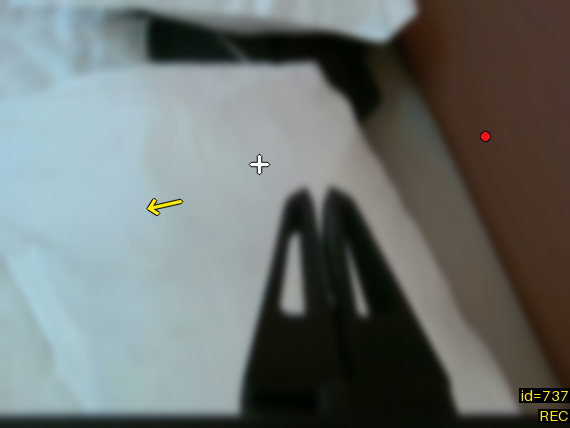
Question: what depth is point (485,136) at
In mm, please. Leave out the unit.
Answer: 538

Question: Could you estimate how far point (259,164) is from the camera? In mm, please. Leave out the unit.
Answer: 302

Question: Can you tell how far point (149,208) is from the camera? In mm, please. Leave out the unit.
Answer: 302

